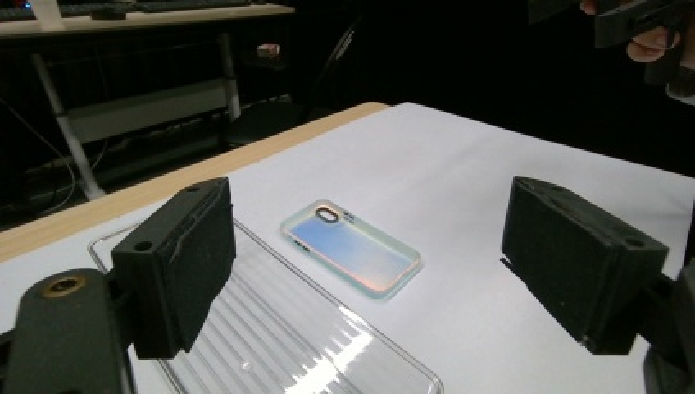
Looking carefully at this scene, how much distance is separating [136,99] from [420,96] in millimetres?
1212

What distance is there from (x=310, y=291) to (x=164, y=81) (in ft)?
6.29

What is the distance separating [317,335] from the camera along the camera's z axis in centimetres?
29.3

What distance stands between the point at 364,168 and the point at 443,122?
0.808 feet

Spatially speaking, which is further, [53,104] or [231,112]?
[231,112]

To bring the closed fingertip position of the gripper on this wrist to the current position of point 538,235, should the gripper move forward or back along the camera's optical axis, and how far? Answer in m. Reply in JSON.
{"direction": "back", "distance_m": 0.021}

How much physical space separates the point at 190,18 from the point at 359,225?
1.04m

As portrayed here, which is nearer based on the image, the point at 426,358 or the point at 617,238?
the point at 617,238

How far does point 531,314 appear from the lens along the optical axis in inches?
12.38

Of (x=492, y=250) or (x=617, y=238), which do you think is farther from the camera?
(x=492, y=250)

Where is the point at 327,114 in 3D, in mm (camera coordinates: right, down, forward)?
(-68, -283, 1215)

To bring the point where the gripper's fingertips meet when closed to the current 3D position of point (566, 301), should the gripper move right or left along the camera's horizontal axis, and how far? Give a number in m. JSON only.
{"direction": "right", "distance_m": 0.041}

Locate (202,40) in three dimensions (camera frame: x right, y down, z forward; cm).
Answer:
(-78.5, -85.1, 192.0)

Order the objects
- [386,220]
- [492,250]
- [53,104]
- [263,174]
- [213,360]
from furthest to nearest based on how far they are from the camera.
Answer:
[53,104] > [263,174] > [386,220] > [492,250] > [213,360]

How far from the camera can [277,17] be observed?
4.213 feet

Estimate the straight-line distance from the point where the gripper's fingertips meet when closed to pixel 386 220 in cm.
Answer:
31.6

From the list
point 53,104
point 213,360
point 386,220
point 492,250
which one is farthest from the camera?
point 53,104

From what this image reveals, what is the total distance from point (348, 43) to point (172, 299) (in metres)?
0.94

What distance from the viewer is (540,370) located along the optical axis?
0.891 feet

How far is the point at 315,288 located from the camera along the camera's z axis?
0.34m

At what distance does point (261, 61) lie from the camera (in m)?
2.00

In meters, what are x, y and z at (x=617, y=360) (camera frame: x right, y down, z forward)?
(0.214, 0.129, 0.279)

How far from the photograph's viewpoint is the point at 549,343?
29.0 centimetres

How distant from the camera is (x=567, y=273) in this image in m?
0.08

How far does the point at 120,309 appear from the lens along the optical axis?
0.07 meters

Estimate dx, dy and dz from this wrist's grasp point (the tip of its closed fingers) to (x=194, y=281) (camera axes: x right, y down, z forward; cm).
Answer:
(-4.5, 1.7, -3.1)

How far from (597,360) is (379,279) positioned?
0.19 metres
